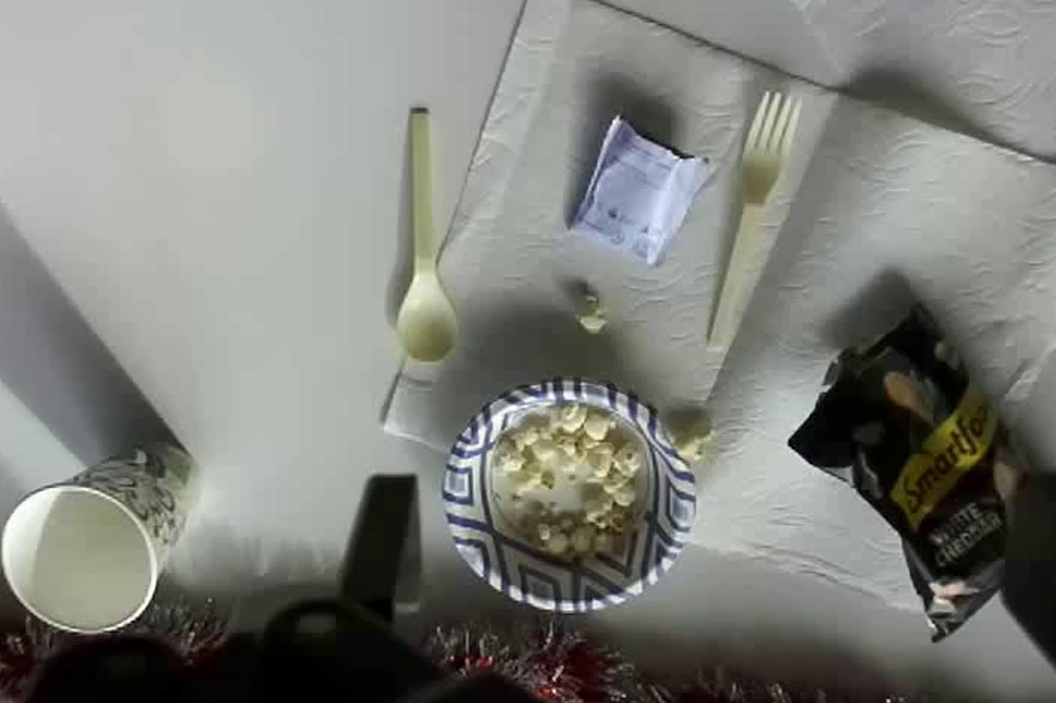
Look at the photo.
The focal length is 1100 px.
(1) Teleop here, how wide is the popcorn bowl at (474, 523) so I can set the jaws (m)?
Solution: I'd say 0.145 m.
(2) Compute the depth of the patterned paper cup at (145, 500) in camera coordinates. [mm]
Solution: 621 mm or so.
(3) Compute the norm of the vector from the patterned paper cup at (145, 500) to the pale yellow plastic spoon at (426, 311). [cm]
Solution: The distance is about 19.5 cm.
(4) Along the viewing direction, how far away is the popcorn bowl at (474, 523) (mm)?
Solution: That's 665 mm.
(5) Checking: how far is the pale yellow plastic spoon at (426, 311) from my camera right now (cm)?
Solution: Looks like 65.7 cm.
